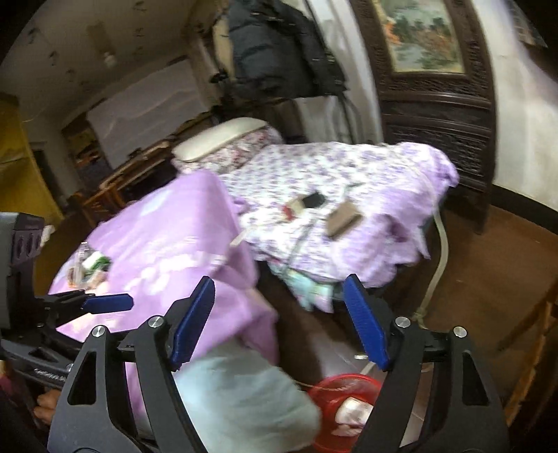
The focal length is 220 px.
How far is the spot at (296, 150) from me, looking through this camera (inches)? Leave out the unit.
48.6
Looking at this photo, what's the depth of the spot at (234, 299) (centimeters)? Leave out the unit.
28.8
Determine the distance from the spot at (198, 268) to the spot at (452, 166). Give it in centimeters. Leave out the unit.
82.7
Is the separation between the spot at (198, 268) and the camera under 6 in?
No
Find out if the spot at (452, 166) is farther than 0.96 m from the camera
No
